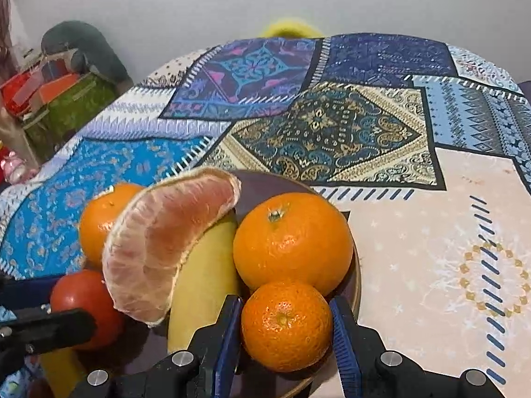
Operator: Which direction, right or left, would a robot push the small orange at x=285, y=318 to get it to the tomato at x=83, y=289?
Robot: left
Operator: In the photo, does the tomato at x=83, y=289 lie right or left of the brown plate at x=259, y=390?
Robot: left
Operator: Please say whether the small orange at x=285, y=318 is too wide for gripper fingers that open to 0.08 m. Answer yes or no.
Robot: No.
Operator: Direction in the image for moving the tomato at x=83, y=289 to the brown plate at x=259, y=390? Answer up or down.
Robot: down
Operator: Picture-wise, does getting the brown plate at x=259, y=390 to the small orange at x=285, y=318 require moving it down or up?
Robot: up
